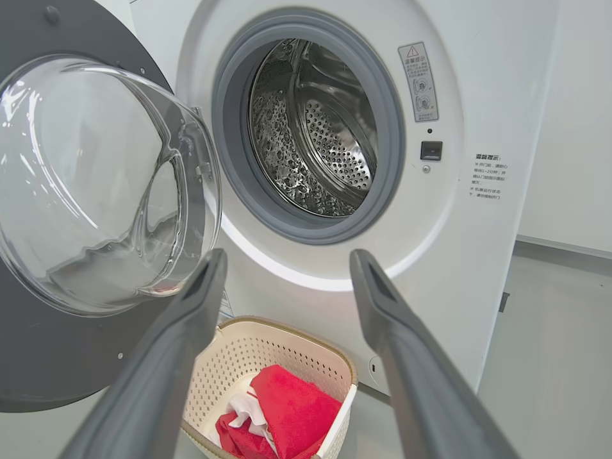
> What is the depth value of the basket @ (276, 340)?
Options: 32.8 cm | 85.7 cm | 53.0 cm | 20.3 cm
53.0 cm
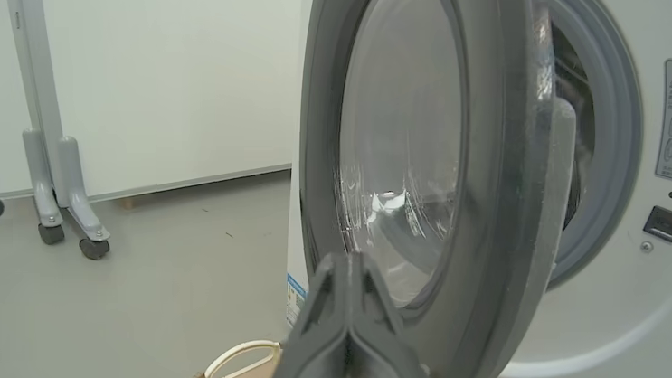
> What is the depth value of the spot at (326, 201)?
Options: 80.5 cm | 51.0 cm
51.0 cm
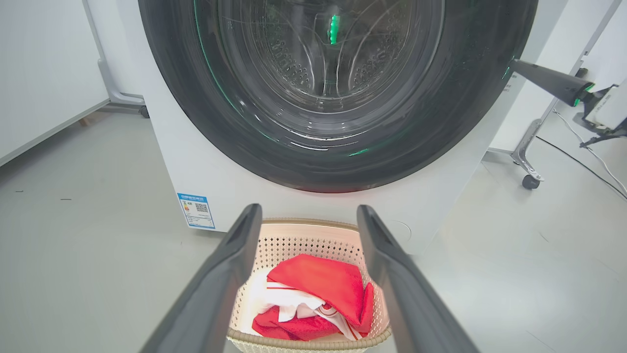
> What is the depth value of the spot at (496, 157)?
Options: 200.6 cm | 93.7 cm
93.7 cm
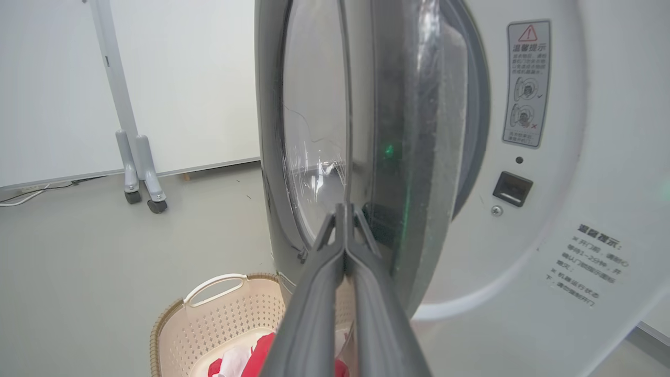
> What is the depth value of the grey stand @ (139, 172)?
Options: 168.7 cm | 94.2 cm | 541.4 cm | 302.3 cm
94.2 cm
